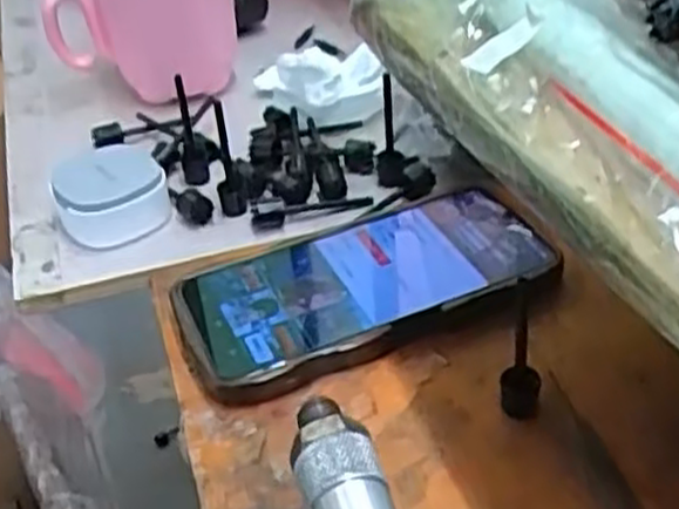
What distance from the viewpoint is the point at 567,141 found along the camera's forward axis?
0.251m

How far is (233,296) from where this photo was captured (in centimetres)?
40.1

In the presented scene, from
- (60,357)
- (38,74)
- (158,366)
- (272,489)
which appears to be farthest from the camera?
(158,366)

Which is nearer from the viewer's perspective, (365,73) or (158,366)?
(365,73)

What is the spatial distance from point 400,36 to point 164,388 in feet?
3.680

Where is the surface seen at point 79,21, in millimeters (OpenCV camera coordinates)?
(-177, -159, 629)

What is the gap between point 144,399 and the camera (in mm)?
1402

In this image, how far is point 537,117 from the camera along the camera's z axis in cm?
26.4

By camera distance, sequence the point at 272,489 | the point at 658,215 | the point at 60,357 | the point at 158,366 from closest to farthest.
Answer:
the point at 658,215 < the point at 272,489 < the point at 60,357 < the point at 158,366

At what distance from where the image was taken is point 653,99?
0.780 feet

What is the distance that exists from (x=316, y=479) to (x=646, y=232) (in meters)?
0.110

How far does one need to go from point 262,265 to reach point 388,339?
72 millimetres

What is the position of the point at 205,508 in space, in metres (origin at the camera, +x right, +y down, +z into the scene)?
(-0.048, 0.092, 0.333)

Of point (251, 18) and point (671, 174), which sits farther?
point (251, 18)

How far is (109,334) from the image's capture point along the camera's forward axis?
1.327 m

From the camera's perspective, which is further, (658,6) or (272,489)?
(272,489)

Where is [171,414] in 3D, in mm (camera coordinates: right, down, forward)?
(-234, 223, 1285)

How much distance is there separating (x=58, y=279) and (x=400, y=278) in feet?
0.557

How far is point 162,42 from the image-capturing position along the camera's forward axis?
2.064ft

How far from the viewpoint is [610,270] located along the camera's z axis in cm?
22.6

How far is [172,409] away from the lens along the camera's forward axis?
51.06 inches

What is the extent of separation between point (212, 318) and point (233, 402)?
0.043m

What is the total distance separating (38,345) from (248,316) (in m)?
0.720
